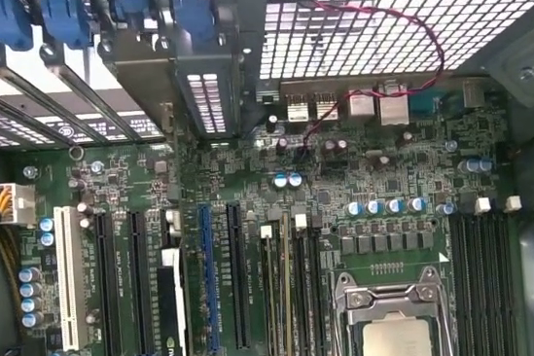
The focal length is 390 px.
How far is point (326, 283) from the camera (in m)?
0.248
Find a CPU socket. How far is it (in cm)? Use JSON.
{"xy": [397, 349], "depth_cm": 24.2}
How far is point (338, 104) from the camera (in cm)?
23.4
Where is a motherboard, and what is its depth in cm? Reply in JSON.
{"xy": [244, 169], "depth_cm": 24.7}
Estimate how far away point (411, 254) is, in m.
0.250
